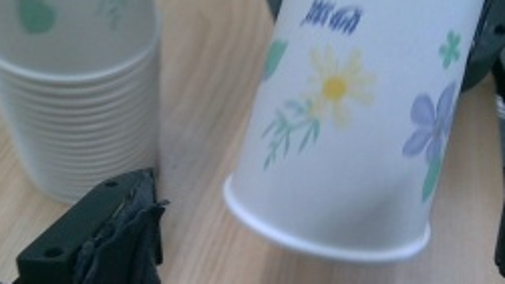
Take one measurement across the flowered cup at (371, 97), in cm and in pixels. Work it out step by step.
True size ~ 5.4 cm
Edge pixels: (264, 72), (452, 116)
Apparent size = sqrt((452 - 264)**2 + (116 - 72)**2) = 193 px
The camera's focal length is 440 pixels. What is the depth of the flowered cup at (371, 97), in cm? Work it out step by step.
Depth = focal length * true size / apparent size = 440 * 5.4 / 193 = 12.3 cm
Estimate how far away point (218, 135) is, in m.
0.28
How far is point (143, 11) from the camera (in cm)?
16.3
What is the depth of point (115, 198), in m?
0.08
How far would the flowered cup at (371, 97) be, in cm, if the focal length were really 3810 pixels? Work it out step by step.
Depth = focal length * true size / apparent size = 3810 * 5.4 / 193 = 106.6 cm
